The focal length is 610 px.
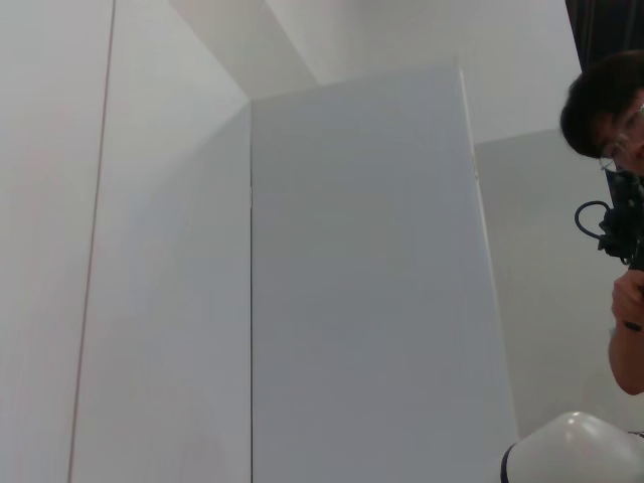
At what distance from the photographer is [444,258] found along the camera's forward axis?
3.119ft

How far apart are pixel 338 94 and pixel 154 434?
26.57 inches

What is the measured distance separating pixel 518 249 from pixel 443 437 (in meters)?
1.24

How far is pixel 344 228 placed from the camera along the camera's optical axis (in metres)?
1.01

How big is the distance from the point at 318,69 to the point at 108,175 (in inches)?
41.37

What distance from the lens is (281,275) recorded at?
1013mm

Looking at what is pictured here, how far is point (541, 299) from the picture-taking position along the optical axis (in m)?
1.90

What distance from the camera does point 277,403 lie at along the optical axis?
940 millimetres

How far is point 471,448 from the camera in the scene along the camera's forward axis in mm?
845

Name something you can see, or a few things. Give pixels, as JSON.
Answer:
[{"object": "person", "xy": [630, 354]}]

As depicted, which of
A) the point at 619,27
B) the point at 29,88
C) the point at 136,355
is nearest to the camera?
the point at 29,88

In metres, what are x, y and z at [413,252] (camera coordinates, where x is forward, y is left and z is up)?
(0.967, -0.154, -0.011)

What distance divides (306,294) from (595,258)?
1.25 meters

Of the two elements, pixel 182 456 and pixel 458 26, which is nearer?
pixel 182 456

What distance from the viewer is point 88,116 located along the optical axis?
0.67m

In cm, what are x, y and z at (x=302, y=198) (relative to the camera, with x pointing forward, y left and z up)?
(105.4, 2.2, 8.0)

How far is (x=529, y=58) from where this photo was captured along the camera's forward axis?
2.14m

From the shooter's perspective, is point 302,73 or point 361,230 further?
point 302,73
